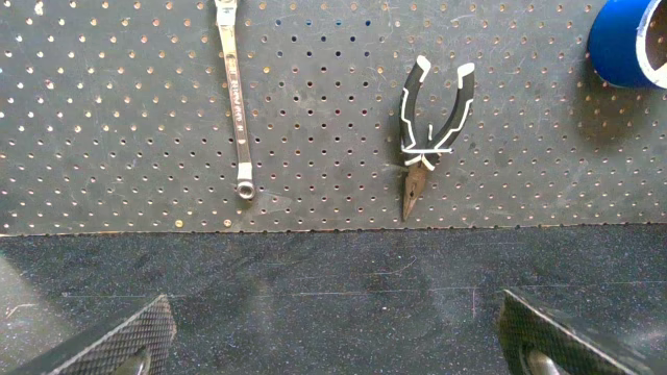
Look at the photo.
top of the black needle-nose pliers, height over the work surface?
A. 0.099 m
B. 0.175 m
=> B. 0.175 m
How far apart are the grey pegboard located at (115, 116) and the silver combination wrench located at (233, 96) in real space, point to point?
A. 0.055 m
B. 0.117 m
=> B. 0.117 m
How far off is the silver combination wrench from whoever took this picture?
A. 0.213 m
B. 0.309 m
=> B. 0.309 m
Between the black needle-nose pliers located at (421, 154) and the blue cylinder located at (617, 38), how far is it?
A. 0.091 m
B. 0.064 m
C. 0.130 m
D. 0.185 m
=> D. 0.185 m
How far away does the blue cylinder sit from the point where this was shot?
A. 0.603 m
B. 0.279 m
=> B. 0.279 m
